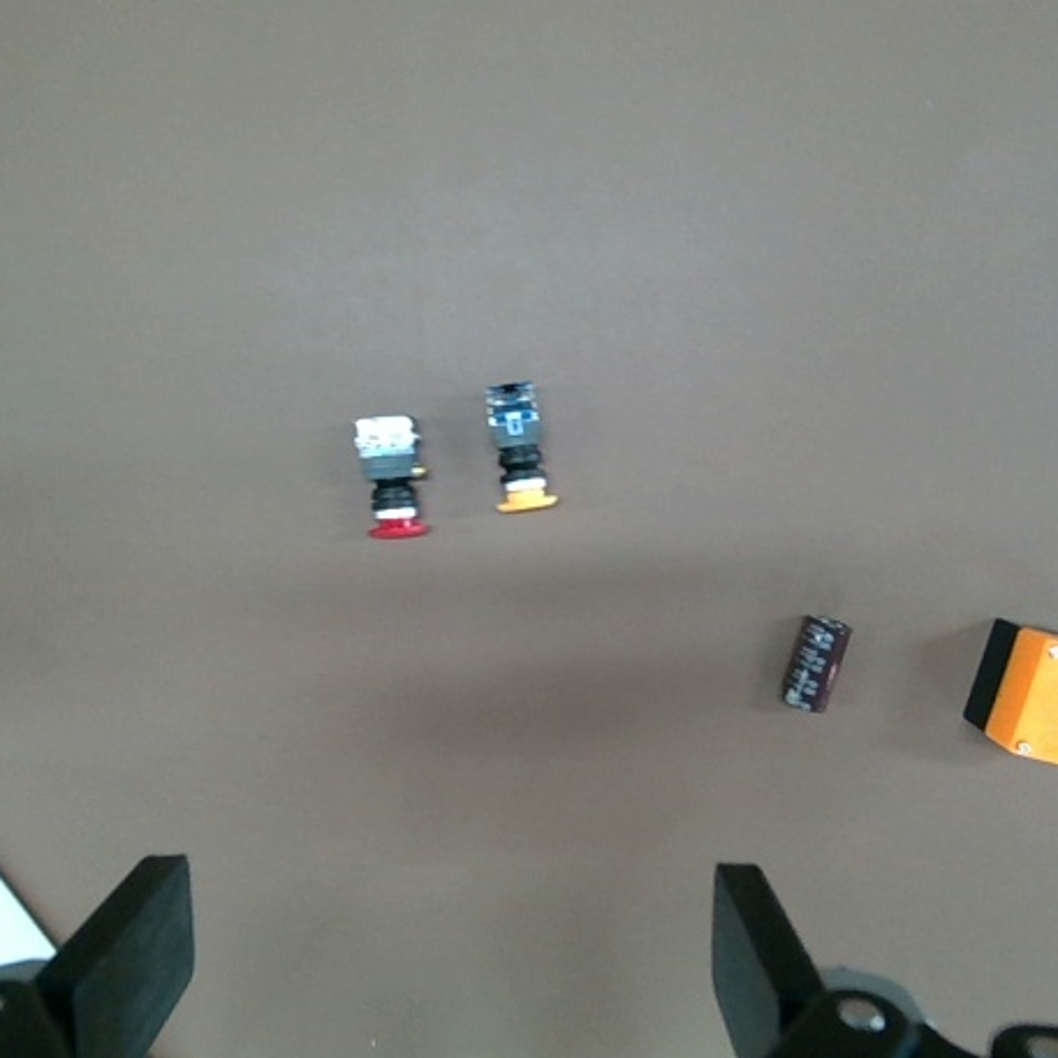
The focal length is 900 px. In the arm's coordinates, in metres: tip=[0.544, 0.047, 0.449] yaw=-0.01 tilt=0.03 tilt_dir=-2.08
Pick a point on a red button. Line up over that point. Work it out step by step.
Red button: at (390, 480)
Going straight down, the gripper lands at: (505, 554)
Error right in the picture: about -0.074 m
Error up in the picture: about 0.052 m
Picture right, in the arm's axes = (cos(yaw), sin(yaw)) = (cos(-0.01), sin(-0.01)) = (1.000, -0.010)
Picture up, in the arm's axes = (-sin(yaw), cos(yaw)) = (0.010, 1.000)
Move = error right * picture right + error up * picture up = -0.074 * (1.000, -0.010) + 0.052 * (0.010, 1.000) = (-0.073, 0.053) m
Target = tip + move = (0.544, 0.047) + (-0.073, 0.053) = (0.471, 0.100) m
Distance to move = sqrt((-0.073)^2 + 0.053^2) = 0.090 m
Lined up to begin with (within 0.02 m)? 0.090 >= 0.02, so no
